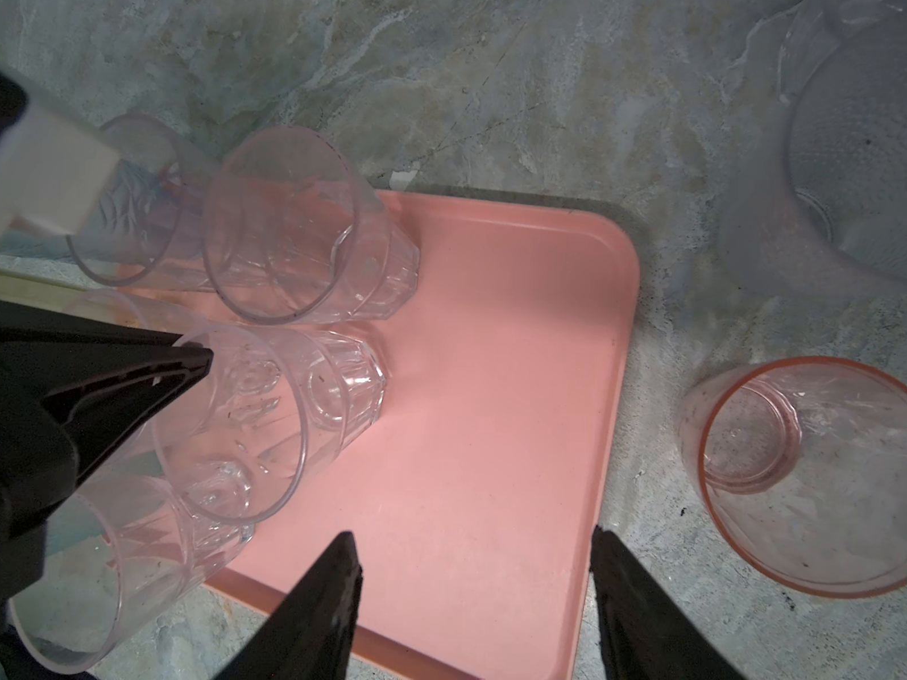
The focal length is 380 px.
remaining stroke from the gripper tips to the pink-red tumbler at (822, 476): 71 mm
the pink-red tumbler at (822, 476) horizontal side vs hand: right
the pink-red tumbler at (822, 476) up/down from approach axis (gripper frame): 47 mm down
